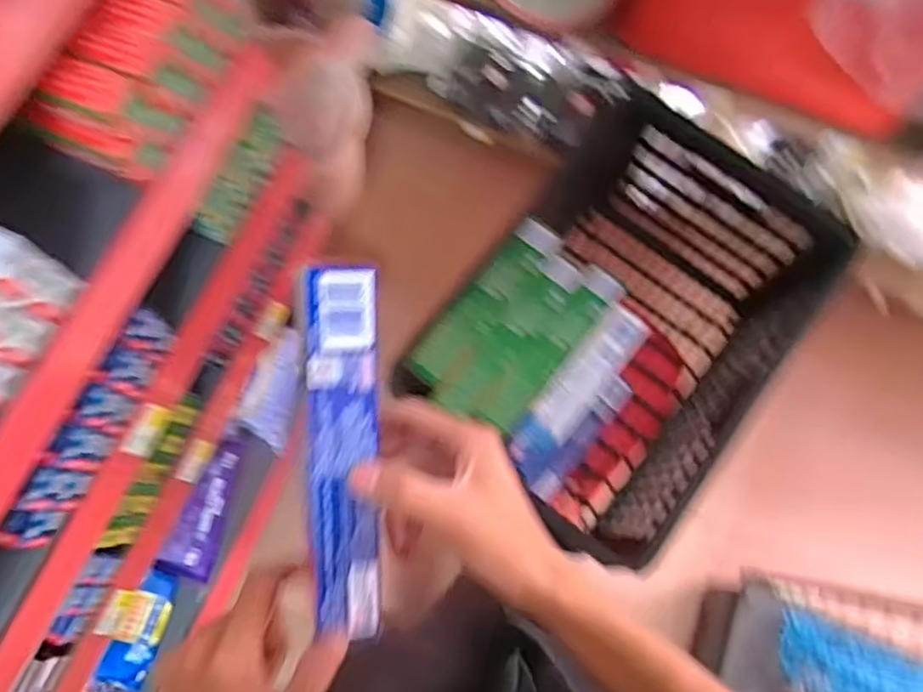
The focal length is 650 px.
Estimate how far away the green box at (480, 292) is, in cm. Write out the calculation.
Endpoints: (549, 228), (415, 376)
Physical span ≈ 22.4 cm
Span in the image = √((549 − 415)² + (376 − 228)²) = 200 px
Distance from the camera = focal length × physical span / span in the image = 650 × 22.4 / 200 = 72.8 cm
